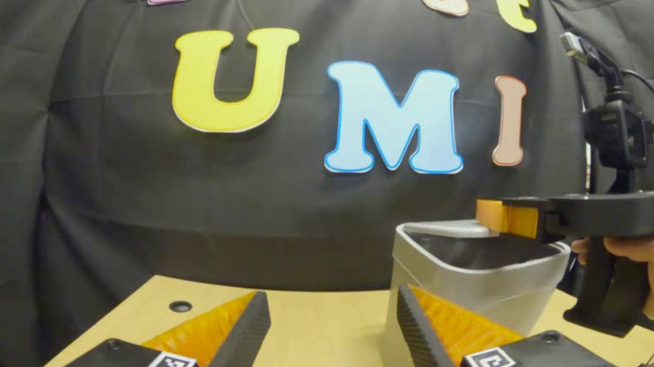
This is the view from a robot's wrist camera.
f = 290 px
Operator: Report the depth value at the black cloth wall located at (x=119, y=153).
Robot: The black cloth wall located at (x=119, y=153) sits about 0.631 meters away.
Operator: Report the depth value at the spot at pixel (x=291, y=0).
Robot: The spot at pixel (x=291, y=0) sits about 0.665 meters away.
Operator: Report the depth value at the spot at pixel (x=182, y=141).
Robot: The spot at pixel (x=182, y=141) sits about 0.661 meters away.
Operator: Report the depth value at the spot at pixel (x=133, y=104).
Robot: The spot at pixel (x=133, y=104) sits about 0.623 meters away.
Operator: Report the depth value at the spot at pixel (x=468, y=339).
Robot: The spot at pixel (x=468, y=339) sits about 0.083 meters away.
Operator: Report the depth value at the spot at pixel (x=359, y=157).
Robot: The spot at pixel (x=359, y=157) sits about 0.713 meters away.
